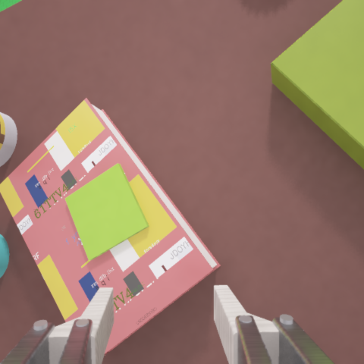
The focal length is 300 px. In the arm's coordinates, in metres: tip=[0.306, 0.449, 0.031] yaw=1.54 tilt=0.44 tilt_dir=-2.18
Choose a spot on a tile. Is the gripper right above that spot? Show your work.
Tile: at (106, 212)
Where the gripper would land: (205, 278)
Error right in the image ≈ -0.068 m
Error up in the image ≈ 0.051 m
Image right, in the arm's axes = (cos(yaw), sin(yaw)) = (cos(1.54), sin(1.54)) = (0.031, 1.000)
Image up, in the arm's axes = (-sin(yaw), cos(yaw)) = (-1.000, 0.031)
Move = error right × image right + error up × image up = -0.068 × (0.031, 1.000) + 0.051 × (-1.000, 0.031) = (-0.053, -0.066) m
Target = tip + move = (0.306, 0.449) + (-0.053, -0.066) = (0.253, 0.383) m
Length of the move = √((-0.053)² + (-0.066)²) = 0.085 m
Lined up (within 0.02 m)? 0.085 ≥ 0.02, so no
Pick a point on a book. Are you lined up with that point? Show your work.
Book: at (123, 267)
Where the gripper would land: (205, 278)
Error right in the image ≈ -0.055 m
Error up in the image ≈ 0.009 m
Image right, in the arm's axes = (cos(yaw), sin(yaw)) = (cos(1.54), sin(1.54)) = (0.031, 1.000)
Image up, in the arm's axes = (-sin(yaw), cos(yaw)) = (-1.000, 0.031)
Move = error right × image right + error up × image up = -0.055 × (0.031, 1.000) + 0.009 × (-1.000, 0.031) = (-0.011, -0.055) m
Target = tip + move = (0.306, 0.449) + (-0.011, -0.055) = (0.295, 0.394) m
Length of the move = √((-0.011)² + (-0.055)²) = 0.056 m
Lined up (within 0.02 m)? 0.056 ≥ 0.02, so no
